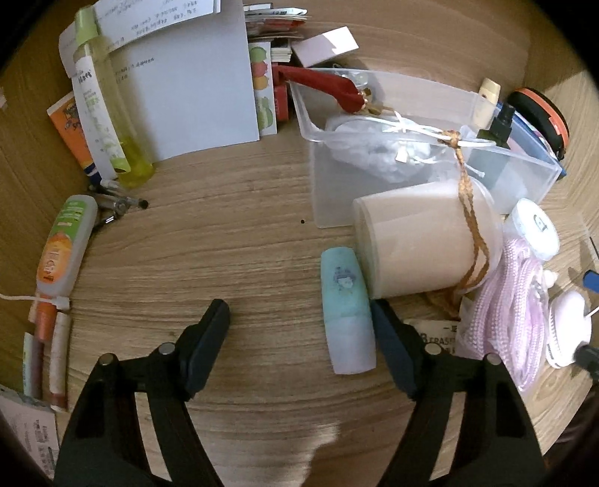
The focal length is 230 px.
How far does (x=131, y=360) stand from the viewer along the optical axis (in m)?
0.063

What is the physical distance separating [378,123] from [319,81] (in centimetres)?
5.0

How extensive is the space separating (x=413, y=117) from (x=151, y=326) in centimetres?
34.0

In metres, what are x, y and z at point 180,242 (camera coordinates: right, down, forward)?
(-0.088, 0.000, 0.155)

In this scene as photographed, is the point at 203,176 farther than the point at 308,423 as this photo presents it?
Yes

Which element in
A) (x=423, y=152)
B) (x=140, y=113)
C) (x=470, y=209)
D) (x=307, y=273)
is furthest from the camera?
(x=140, y=113)

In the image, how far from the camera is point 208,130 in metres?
0.212

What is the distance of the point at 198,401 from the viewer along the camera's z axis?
9.3 centimetres

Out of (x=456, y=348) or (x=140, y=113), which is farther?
(x=140, y=113)

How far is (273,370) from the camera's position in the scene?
0.344ft

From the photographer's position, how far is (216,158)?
21.7 centimetres

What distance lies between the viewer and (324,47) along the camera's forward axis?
190 millimetres

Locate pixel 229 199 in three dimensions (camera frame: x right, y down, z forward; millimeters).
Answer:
(-57, -35, 179)

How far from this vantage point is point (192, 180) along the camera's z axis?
0.648 feet

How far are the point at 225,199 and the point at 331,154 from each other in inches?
4.17

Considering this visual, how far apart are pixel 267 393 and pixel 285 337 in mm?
33

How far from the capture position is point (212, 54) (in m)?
0.146

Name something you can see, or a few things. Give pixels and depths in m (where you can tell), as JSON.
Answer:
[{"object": "orange-labelled tube", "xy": [64, 247]}, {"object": "yellow-green bottle", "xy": [112, 112]}, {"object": "pale teal tube", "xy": [346, 311], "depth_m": 0.107}, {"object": "cream tape roll", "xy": [416, 247], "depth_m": 0.086}]
